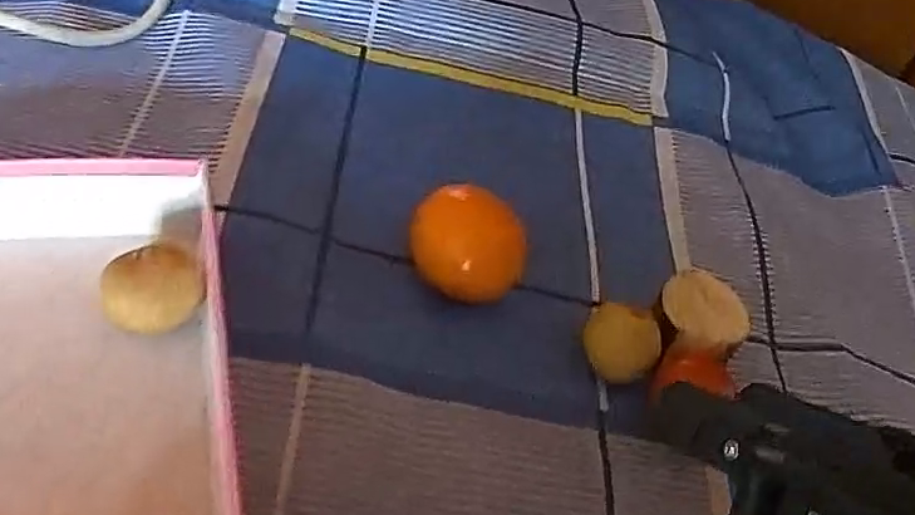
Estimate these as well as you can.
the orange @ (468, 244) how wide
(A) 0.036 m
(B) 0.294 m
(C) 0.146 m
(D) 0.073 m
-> A
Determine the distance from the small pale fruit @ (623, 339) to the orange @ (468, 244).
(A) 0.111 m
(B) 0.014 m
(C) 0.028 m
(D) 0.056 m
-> D
